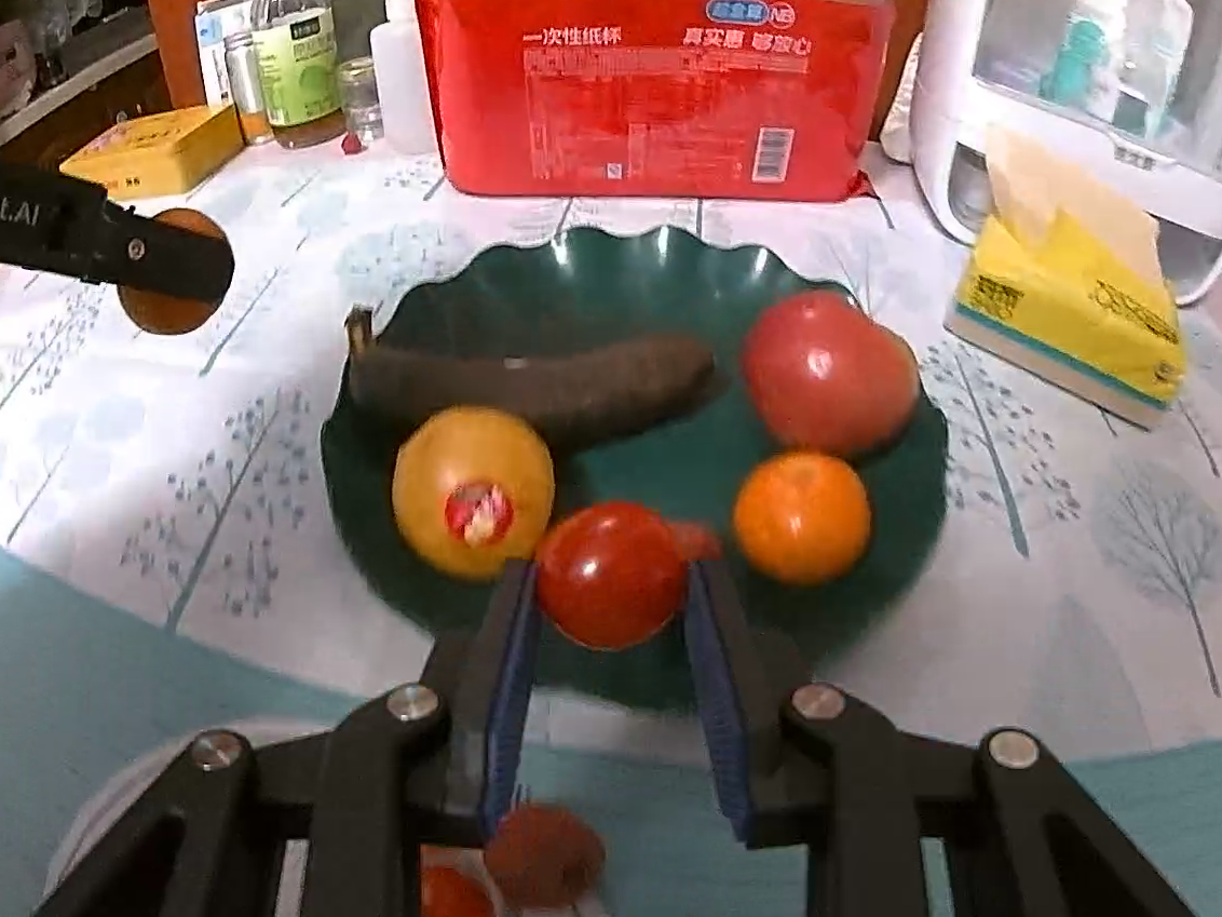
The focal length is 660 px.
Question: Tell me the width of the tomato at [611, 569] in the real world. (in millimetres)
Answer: 27 millimetres

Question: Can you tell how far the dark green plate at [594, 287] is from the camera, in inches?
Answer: 12.8 inches

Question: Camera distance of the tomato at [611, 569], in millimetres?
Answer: 114 millimetres

